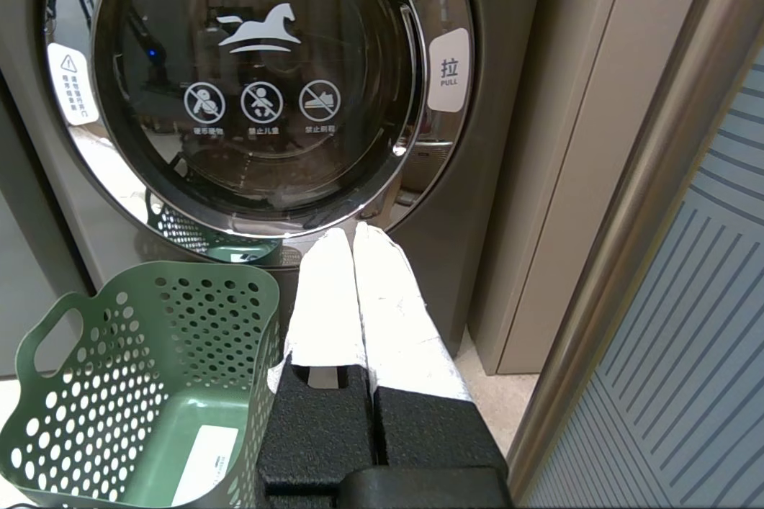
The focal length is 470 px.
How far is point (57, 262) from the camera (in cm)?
81.2
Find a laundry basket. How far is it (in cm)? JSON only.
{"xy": [129, 430], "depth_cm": 77.3}
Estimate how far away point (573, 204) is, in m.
0.675
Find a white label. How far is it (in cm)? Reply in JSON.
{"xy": [66, 60], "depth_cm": 56.7}
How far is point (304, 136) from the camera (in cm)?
63.2
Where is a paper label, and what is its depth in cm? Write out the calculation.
Position in the image: (450, 47)
Edges: (448, 112), (450, 32)
Apparent span = √((450 − 448)² + (112 − 32)²) = 80 px
Actual span ≈ 9.3 cm
Depth = focal length × actual span / apparent span = 470 × 9.3 / 80 = 54.6 cm
